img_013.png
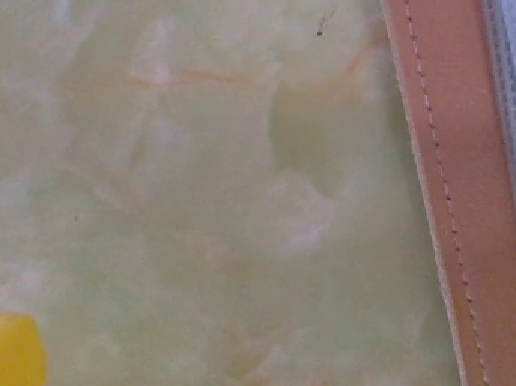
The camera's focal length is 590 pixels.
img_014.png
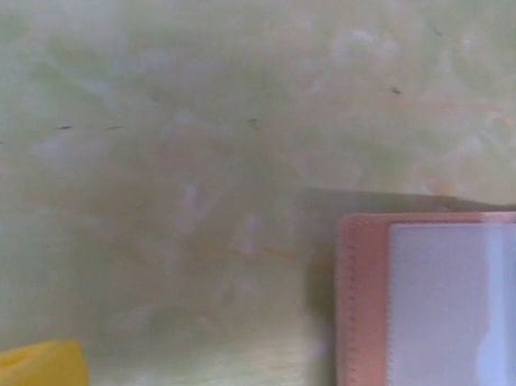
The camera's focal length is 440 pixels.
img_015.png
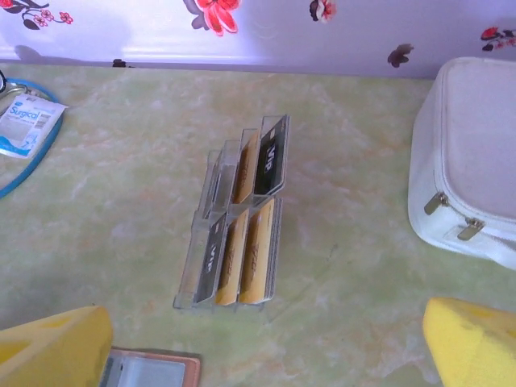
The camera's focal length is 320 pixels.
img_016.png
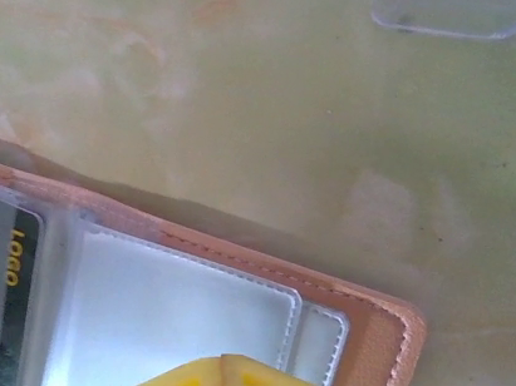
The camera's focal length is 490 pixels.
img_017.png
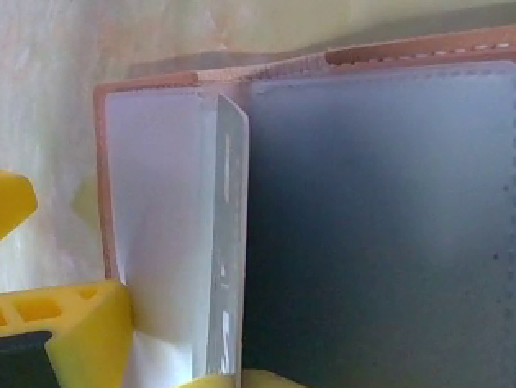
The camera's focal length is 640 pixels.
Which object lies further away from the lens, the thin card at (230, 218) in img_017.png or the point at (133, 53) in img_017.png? the point at (133, 53) in img_017.png
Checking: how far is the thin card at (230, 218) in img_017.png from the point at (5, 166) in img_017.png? My estimate is 0.247 m.
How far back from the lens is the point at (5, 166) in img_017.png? I'd estimate 0.333 m.
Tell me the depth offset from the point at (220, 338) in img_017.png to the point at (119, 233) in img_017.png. It's 0.053 m deeper.
